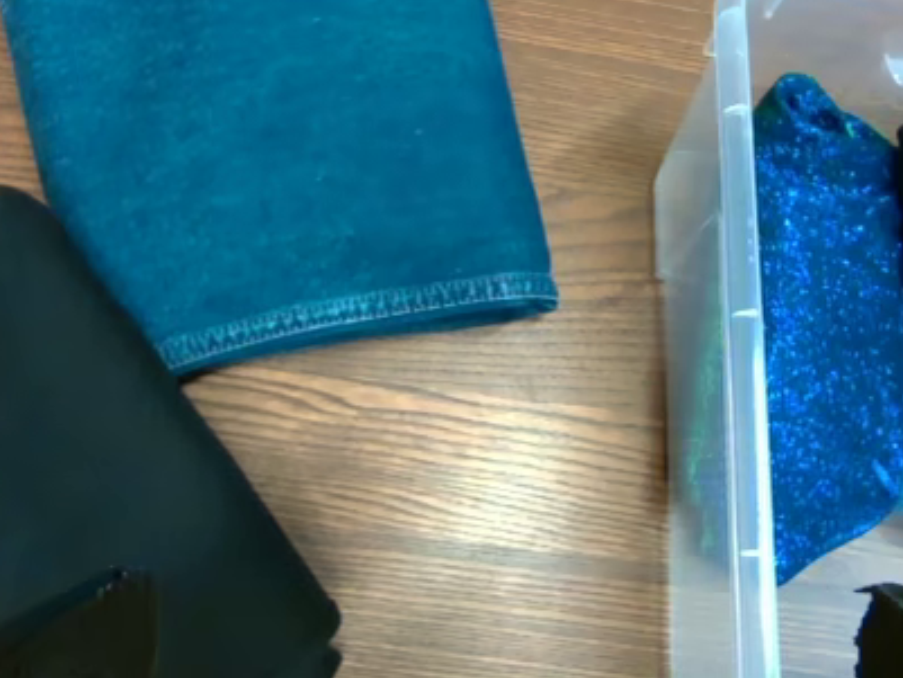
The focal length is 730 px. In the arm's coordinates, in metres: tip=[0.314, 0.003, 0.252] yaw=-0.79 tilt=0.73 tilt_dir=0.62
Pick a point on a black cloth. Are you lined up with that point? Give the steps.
Black cloth: at (10, 460)
Going straight down, the gripper lands at: (423, 567)
Offset right in the picture ≈ -0.164 m
Offset up in the picture ≈ 0.040 m
Picture right, in the arm's axes = (cos(yaw), sin(yaw)) = (cos(-0.79), sin(-0.79)) = (0.704, -0.710)
Picture up, in the arm's axes = (-sin(yaw), cos(yaw)) = (0.710, 0.704)
Move = offset right × picture right + offset up × picture up = -0.164 × (0.704, -0.710) + 0.040 × (0.710, 0.704) = (-0.087, 0.145) m
New position = tip + move = (0.314, 0.003) + (-0.087, 0.145) = (0.227, 0.148) m
Distance to move = √((-0.087)² + 0.145²) = 0.169 m
Lined up (within 0.02 m)? 0.169 ≥ 0.02, so no
